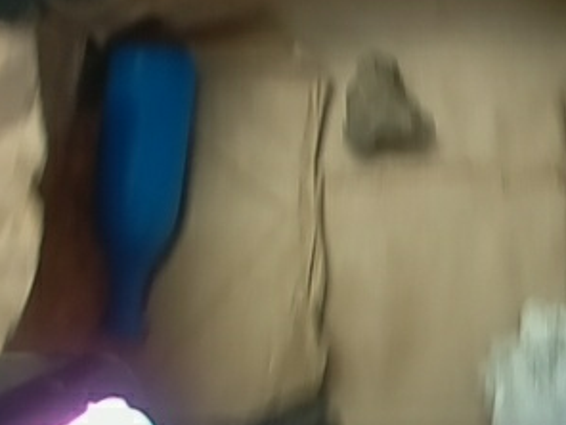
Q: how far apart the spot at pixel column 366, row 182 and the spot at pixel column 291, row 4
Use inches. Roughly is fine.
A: I'd say 3 in.
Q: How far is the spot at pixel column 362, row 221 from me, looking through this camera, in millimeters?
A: Maybe 259 mm.
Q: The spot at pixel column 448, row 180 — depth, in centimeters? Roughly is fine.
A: 25 cm or so.
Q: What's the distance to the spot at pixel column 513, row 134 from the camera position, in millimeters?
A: Looks like 248 mm.
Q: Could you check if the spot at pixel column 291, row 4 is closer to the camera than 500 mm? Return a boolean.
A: true
